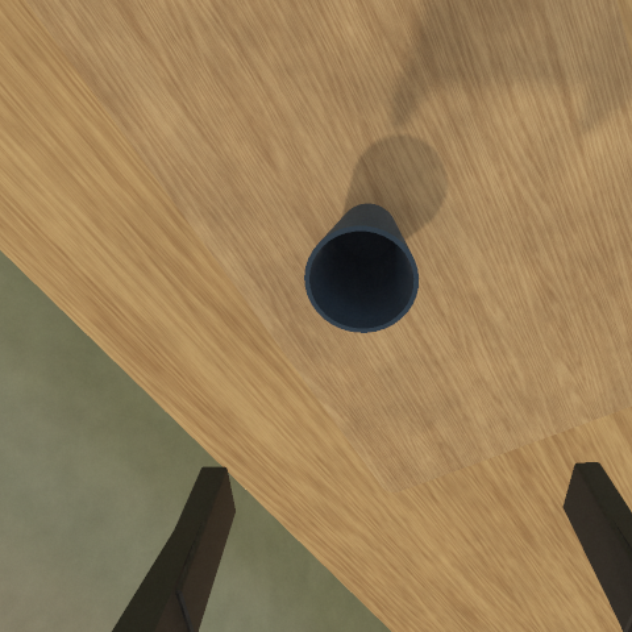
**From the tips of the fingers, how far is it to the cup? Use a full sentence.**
The gap from the gripper tips to the cup is around 8.8in.

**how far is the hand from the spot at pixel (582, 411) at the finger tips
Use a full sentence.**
The straight-line distance between the gripper tips and the spot at pixel (582, 411) is 14.0in.

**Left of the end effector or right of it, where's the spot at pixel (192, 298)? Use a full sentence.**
To grasp the spot at pixel (192, 298), the jaws have to slide left.

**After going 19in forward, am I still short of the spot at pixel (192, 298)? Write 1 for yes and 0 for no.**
0

